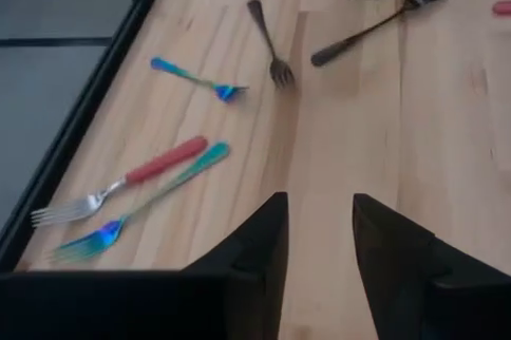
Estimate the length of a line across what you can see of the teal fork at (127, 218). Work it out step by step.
True span ≈ 20.3 cm
Edge pixels: (62, 261), (228, 152)
Span in pixels = √((228 - 62)² + (261 - 152)²) = 199 px
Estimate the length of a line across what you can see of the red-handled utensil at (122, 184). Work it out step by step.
True span ≈ 20.3 cm
Edge pixels: (36, 225), (206, 146)
Span in pixels = √((206 - 36)² + (225 - 146)²) = 187 px
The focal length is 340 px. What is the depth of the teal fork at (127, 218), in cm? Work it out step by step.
Distance from the camera = focal length · true span / span in pixels = 340 · 20.3 / 199 = 34.7 cm
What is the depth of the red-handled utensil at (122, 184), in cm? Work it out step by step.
Distance from the camera = focal length · true span / span in pixels = 340 · 20.3 / 187 = 36.9 cm
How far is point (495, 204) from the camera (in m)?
0.307
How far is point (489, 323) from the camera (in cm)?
4.7
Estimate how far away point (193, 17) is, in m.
0.517
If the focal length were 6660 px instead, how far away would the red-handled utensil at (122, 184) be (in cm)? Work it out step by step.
Distance from the camera = focal length · true span / span in pixels = 6660 · 20.3 / 187 = 723.0 cm
